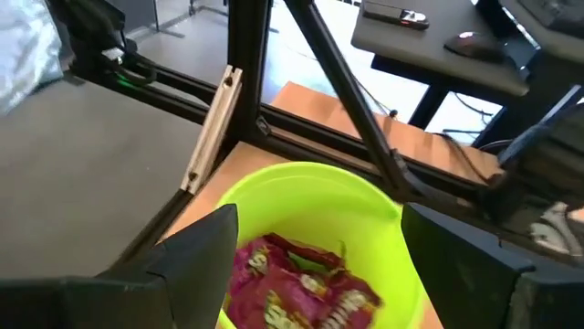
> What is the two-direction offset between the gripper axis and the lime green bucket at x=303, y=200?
6 mm to the left / 64 mm down
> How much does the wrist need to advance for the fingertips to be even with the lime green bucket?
137 mm
